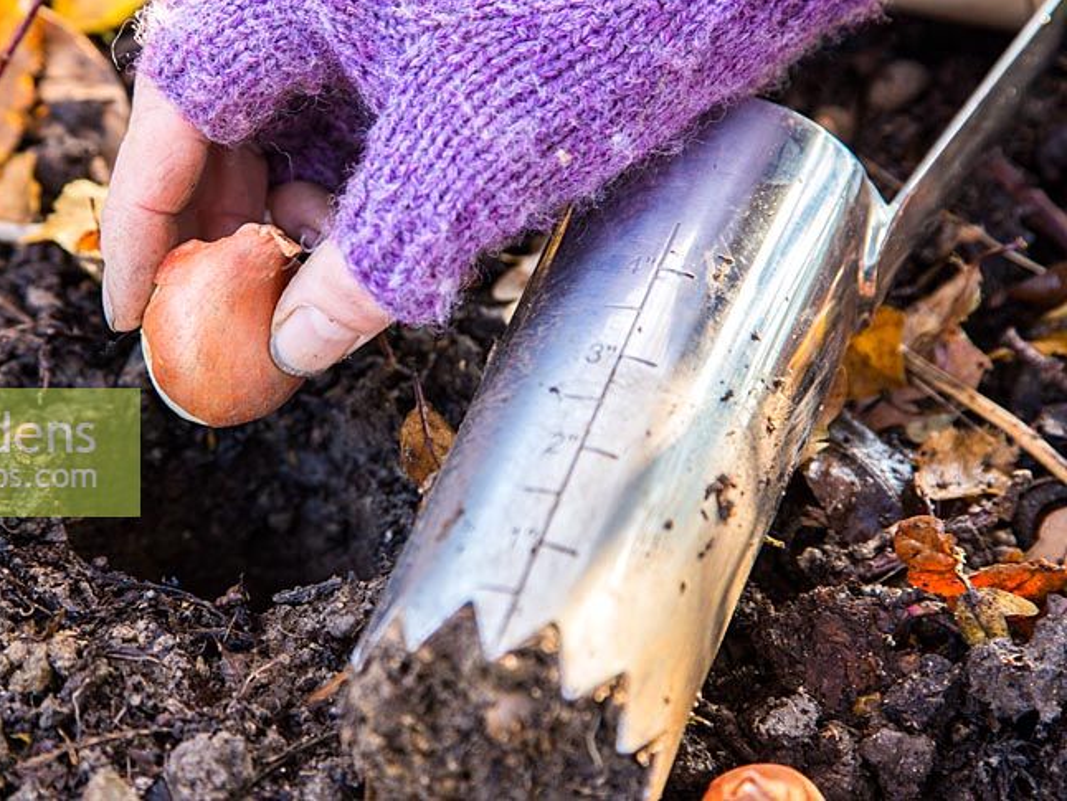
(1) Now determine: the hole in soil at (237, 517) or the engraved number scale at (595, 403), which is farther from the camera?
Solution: hole in soil
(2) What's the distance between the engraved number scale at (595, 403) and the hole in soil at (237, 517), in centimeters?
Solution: 13
